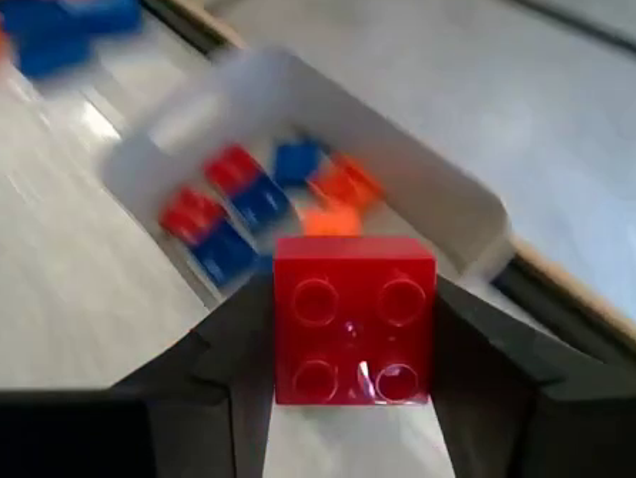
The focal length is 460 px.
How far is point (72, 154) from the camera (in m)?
0.381
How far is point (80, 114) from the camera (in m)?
0.402
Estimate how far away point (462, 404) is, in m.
0.078
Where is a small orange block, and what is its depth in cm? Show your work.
Pixel: (347, 186)
Opposite edges: (330, 171), (367, 209)
Size in the image = sqrt((367 - 330)**2 + (209 - 171)**2) = 53 px
Real size ~ 3.4 cm
Depth = focal length * real size / size in the image = 460 * 3.4 / 53 = 29.5 cm
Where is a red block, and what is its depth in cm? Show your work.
Pixel: (354, 283)
Opposite edges: (355, 237), (355, 404)
Size in the image = 404 - 237 = 167 px
Real size ~ 3.4 cm
Depth = focal length * real size / size in the image = 460 * 3.4 / 167 = 9.4 cm
